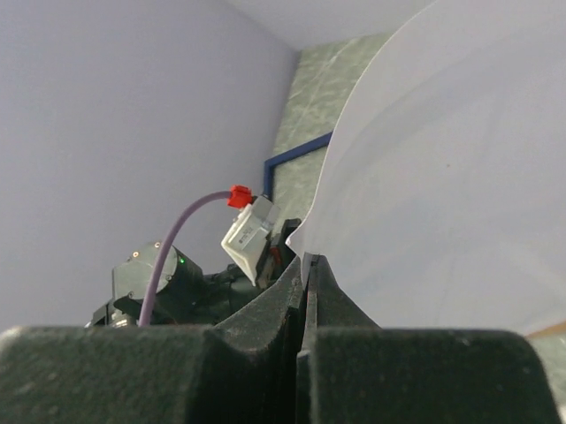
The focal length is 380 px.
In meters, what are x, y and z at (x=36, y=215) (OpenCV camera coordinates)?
(-0.448, 0.007, 0.752)

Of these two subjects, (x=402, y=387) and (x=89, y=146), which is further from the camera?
(x=89, y=146)

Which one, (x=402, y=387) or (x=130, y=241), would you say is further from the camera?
(x=130, y=241)

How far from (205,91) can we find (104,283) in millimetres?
465

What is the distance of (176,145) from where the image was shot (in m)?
0.870

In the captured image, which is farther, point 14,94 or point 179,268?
point 14,94

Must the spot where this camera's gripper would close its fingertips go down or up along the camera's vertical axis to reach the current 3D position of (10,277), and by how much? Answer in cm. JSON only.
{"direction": "down", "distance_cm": 10.1}

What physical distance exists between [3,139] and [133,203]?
23.9 centimetres

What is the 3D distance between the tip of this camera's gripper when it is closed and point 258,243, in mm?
208

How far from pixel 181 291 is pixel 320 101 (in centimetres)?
63.7

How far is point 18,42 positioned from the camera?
69.5 centimetres

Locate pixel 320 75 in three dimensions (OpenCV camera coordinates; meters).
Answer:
(0.090, -0.321, 0.895)

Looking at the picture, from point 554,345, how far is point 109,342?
54.3 centimetres

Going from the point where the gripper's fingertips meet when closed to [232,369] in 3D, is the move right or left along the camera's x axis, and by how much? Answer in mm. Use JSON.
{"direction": "left", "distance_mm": 17}

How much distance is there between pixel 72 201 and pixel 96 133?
0.455 feet

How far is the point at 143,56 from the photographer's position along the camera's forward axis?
0.805 m

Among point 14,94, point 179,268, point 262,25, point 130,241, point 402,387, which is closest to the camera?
point 402,387

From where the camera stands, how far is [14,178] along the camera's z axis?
28.48 inches

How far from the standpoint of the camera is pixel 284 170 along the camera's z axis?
3.048 ft

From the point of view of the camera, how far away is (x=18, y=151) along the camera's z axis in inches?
28.35

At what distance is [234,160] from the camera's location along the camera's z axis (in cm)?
95.4

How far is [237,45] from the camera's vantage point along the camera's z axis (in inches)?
35.89

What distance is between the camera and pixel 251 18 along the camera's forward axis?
0.919m

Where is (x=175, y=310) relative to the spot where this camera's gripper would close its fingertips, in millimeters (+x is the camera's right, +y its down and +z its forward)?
(-109, 72, 216)

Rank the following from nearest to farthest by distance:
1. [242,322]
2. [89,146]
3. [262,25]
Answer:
[242,322]
[89,146]
[262,25]

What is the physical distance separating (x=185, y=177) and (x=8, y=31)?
385mm

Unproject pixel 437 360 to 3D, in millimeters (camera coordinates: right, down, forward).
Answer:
(13, 12, 31)
